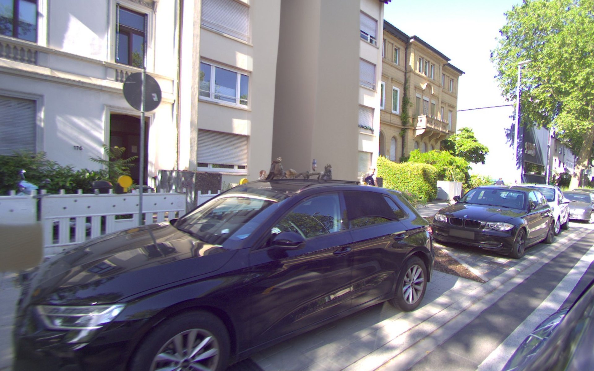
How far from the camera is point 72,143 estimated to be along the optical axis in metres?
10.4

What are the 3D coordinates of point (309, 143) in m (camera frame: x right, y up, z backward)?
(0.90, 2.05, -17.24)

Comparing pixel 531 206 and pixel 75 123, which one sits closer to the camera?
pixel 531 206

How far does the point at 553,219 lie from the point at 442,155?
14158mm

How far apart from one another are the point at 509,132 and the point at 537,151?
22.2 feet

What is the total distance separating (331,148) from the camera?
18479 mm

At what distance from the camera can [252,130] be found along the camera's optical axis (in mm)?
13971

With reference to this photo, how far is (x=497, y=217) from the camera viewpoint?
241 inches

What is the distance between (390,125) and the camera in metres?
22.9

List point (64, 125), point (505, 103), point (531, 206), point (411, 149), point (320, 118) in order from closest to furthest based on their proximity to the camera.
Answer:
point (531, 206)
point (64, 125)
point (320, 118)
point (411, 149)
point (505, 103)

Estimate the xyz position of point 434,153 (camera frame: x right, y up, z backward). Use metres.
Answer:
(10.35, 1.98, -22.53)

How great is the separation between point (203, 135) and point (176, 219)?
986cm

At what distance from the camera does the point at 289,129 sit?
16.3m

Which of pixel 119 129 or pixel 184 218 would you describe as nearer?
pixel 184 218

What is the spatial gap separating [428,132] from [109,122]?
22.3 m

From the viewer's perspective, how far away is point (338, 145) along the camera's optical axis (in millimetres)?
18659

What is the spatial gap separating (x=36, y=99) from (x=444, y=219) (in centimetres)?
1233

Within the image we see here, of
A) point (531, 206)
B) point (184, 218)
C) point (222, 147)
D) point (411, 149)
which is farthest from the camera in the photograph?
point (411, 149)

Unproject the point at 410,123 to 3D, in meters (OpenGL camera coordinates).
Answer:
(9.16, 4.41, -23.94)

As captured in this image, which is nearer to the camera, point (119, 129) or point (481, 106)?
point (119, 129)

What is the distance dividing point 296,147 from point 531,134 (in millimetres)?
43262

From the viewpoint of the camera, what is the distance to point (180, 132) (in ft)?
41.3

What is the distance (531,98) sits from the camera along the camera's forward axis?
3396 centimetres
